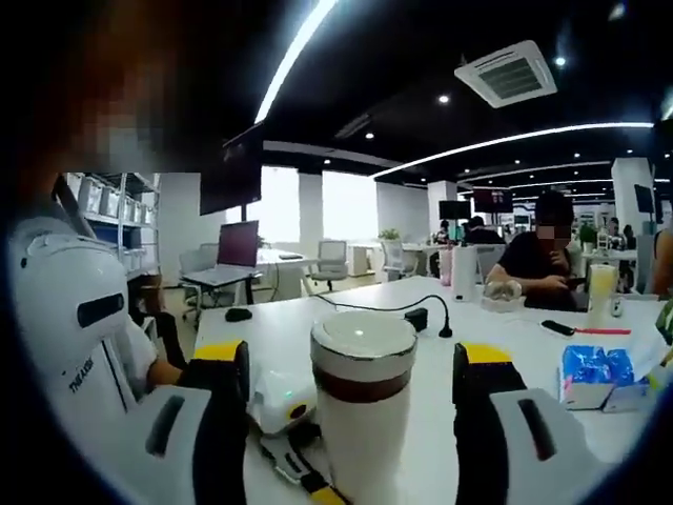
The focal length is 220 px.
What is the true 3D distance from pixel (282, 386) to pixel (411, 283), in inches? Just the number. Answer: 36.8
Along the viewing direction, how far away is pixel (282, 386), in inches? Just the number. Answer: 13.3
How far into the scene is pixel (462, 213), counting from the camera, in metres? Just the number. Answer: 3.722
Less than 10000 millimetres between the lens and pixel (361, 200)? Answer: Yes
